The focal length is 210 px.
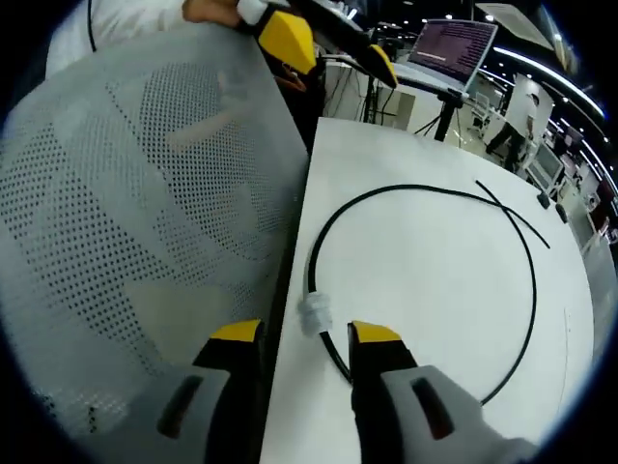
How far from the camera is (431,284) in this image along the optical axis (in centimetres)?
17.7

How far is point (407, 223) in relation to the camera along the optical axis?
22.4cm

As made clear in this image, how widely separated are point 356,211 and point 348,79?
1.681 meters

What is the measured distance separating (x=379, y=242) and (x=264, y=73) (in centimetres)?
25.1

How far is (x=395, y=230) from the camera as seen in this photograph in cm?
21.7

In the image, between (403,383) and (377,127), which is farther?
(377,127)

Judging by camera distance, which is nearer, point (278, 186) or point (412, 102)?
point (278, 186)

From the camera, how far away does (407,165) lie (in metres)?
0.302

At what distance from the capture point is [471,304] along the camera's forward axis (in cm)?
16.1

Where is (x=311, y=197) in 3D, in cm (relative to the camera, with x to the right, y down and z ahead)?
(0.2, -4.3, 24.1)

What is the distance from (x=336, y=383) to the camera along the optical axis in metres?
0.125

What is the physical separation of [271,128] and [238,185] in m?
0.096

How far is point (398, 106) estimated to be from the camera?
1.825 m

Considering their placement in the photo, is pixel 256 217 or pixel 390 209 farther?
pixel 390 209

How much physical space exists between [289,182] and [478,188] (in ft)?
1.182

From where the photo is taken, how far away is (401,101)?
1.739 m

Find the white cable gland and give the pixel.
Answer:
[316, 313]

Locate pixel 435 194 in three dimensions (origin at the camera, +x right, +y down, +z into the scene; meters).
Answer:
(0.191, -0.059, 0.262)
